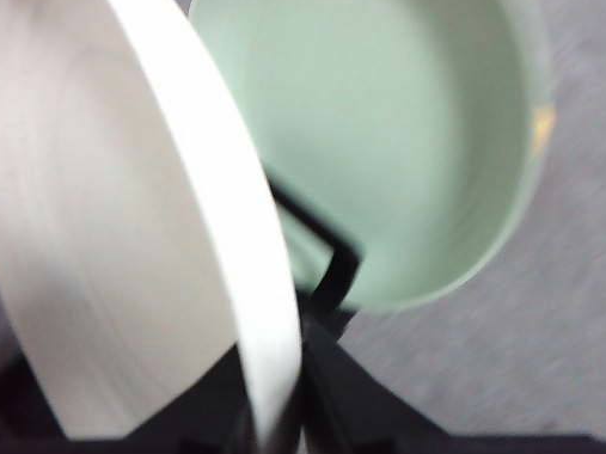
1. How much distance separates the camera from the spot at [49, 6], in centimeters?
15
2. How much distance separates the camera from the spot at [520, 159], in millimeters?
216
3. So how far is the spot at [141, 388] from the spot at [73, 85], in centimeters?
11
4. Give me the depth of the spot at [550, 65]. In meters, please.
0.45
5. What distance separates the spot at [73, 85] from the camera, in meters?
0.17
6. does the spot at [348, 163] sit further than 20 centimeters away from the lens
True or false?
True
